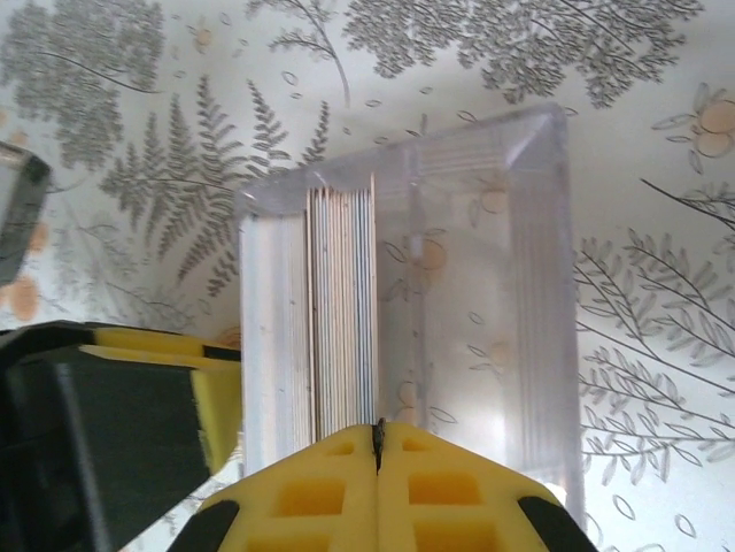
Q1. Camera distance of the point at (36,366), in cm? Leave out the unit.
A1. 12.3

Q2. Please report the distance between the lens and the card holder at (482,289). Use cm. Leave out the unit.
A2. 15.5

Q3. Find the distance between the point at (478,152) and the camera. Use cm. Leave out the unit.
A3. 15.7

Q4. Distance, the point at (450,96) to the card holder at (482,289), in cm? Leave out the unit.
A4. 7.1

